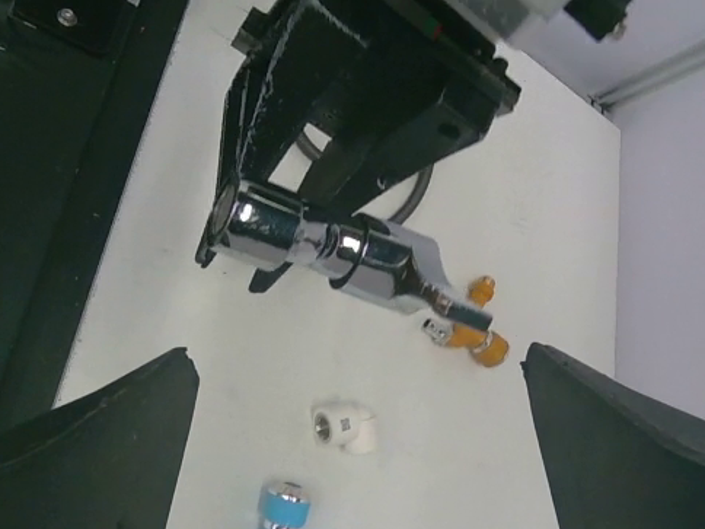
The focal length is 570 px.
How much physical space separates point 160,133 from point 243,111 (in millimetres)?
314

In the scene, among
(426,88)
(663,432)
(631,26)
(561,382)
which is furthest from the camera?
(631,26)

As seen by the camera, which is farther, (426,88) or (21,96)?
(21,96)

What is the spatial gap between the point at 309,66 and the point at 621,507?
14.8 cm

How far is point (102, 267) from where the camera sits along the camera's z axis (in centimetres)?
45.3

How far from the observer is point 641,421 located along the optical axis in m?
0.092

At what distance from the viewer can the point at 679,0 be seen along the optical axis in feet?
2.607

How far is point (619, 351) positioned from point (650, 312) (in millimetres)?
72

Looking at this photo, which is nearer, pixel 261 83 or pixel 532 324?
pixel 261 83

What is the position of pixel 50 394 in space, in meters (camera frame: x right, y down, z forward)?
(-0.222, 0.095, 0.415)

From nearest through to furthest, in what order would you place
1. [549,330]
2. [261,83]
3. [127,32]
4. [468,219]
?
1. [261,83]
2. [127,32]
3. [468,219]
4. [549,330]

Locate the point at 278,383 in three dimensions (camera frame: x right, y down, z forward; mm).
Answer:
(-67, 109, 514)

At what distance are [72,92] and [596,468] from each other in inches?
19.07

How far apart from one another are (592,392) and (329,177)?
14.4cm

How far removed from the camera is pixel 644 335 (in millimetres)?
799

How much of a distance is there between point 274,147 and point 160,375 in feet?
0.342

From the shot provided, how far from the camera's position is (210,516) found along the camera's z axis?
0.455 meters

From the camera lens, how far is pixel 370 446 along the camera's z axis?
20.45 inches

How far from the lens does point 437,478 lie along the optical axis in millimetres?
592

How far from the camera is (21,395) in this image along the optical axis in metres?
0.404

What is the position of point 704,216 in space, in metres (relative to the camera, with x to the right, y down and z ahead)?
(0.494, -0.067, 0.785)

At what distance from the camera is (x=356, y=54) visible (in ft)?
0.566
